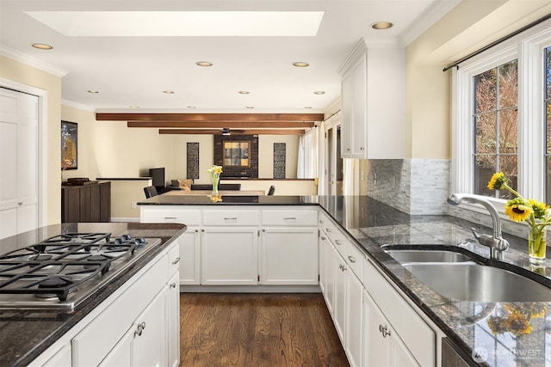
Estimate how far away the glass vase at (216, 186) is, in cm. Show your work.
Opposite edges: (218, 176), (216, 194)
Physical size ≈ 22.7 cm
Size in the image = √((218 - 216)² + (194 - 176)²) = 18 px
Focal length ≈ 420 px
Distance = focal length · physical size / size in the image = 420 · 22.7 / 18 = 529.7 cm
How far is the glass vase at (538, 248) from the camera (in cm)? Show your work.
Opposite edges: (537, 227), (537, 264)
Physical size ≈ 15.0 cm
Size in the image = 264 - 227 = 37 px
Distance = focal length · physical size / size in the image = 420 · 15.0 / 37 = 170.3 cm
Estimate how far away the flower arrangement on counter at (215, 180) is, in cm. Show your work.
Opposite edges: (214, 165), (217, 194)
Physical size ≈ 37.8 cm
Size in the image = √((217 - 214)² + (194 - 165)²) = 29 px
Distance = focal length · physical size / size in the image = 420 · 37.8 / 29 = 547.4 cm
